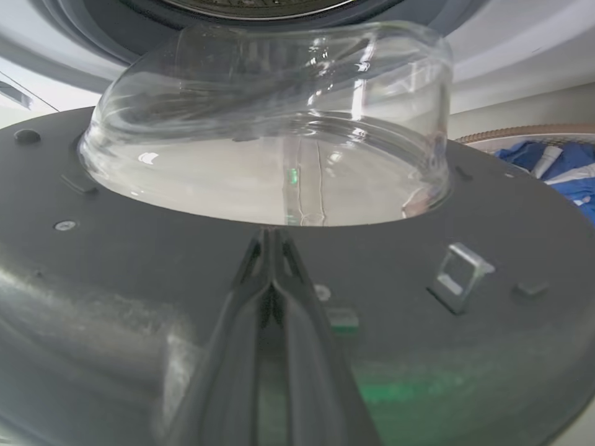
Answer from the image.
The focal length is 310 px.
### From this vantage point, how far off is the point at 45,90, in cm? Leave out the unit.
30.3

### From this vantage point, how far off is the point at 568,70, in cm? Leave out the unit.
34.4

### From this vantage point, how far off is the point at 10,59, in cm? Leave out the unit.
23.3

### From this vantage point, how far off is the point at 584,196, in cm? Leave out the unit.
38.2

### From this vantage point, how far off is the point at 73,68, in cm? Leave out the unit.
28.2

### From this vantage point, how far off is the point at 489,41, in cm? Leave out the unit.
29.2

